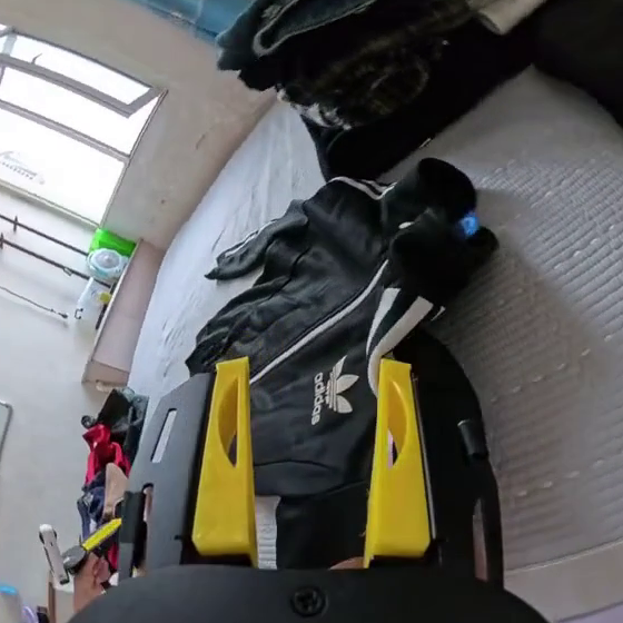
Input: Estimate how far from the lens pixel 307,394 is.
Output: Approx. 307 mm.
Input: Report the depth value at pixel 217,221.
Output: Approx. 1178 mm.
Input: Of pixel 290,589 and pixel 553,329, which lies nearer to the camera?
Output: Pixel 290,589.
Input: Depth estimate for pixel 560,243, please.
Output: Approx. 191 mm.
